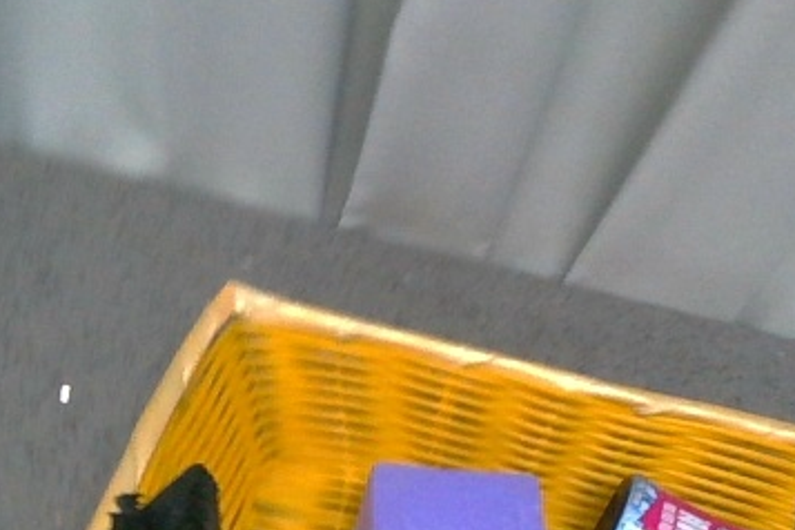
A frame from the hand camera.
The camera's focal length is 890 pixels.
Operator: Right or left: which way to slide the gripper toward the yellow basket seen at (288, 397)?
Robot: Left, as far as I can tell.
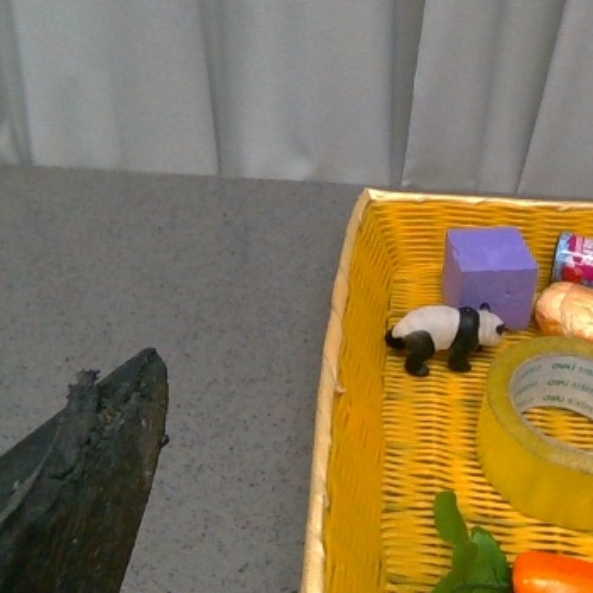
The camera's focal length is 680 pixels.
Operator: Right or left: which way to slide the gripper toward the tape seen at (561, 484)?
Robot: Right, as far as I can tell.
